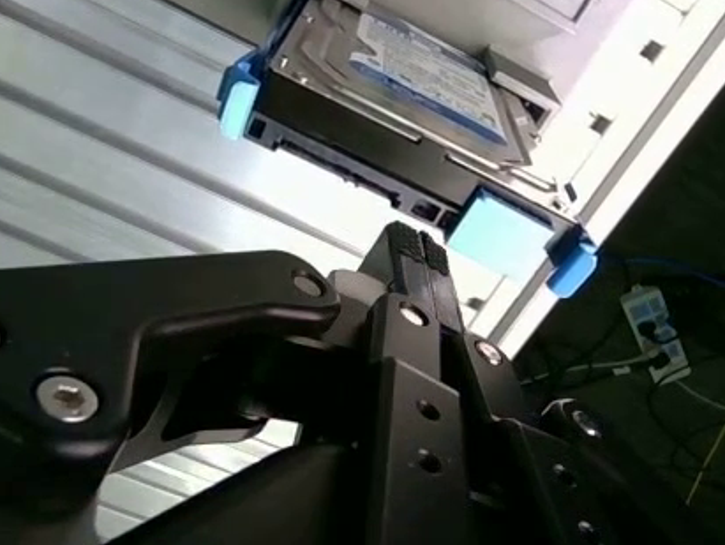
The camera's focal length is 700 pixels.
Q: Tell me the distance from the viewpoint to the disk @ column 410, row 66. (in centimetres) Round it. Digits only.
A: 26
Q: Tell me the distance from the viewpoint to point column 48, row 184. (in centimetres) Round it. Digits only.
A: 38
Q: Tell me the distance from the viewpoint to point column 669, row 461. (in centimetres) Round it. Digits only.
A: 153
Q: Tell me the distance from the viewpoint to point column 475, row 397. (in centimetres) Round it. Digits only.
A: 11
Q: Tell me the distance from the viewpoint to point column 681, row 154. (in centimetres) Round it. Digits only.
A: 121
